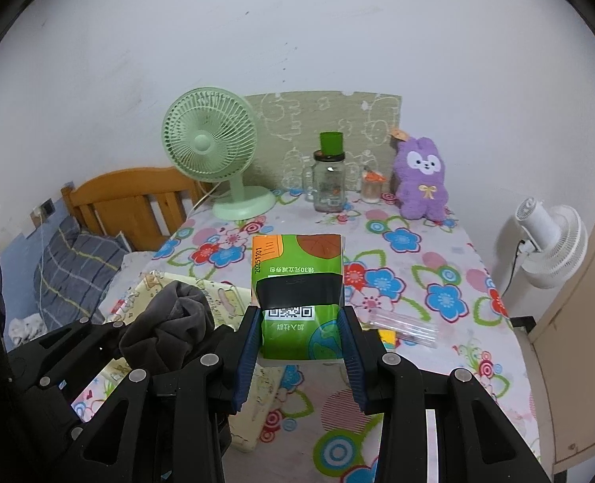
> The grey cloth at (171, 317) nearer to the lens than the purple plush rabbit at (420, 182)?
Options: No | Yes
Yes
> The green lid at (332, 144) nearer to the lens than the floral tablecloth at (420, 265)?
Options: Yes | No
No
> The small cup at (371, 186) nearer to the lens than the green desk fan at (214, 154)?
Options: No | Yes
No
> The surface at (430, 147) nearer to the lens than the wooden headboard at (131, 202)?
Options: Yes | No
Yes
